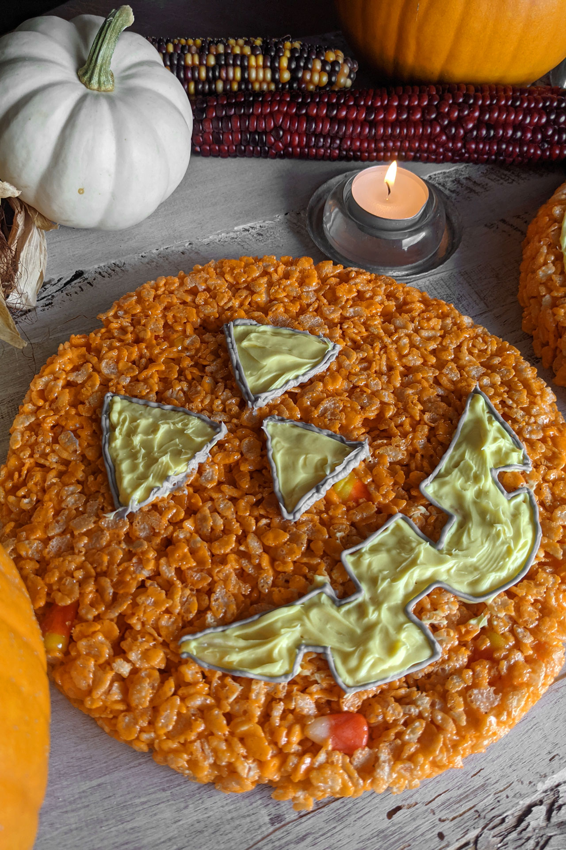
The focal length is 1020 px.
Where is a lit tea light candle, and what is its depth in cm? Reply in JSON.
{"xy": [389, 192], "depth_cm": 49.4}
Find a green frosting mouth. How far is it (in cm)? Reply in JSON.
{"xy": [399, 572], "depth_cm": 36.9}
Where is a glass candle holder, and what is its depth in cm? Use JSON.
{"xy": [380, 232], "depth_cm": 48.9}
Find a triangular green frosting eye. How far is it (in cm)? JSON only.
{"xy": [274, 358], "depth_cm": 41.2}
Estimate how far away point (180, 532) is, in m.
0.380
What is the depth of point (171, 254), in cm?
49.8
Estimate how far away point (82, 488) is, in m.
0.390
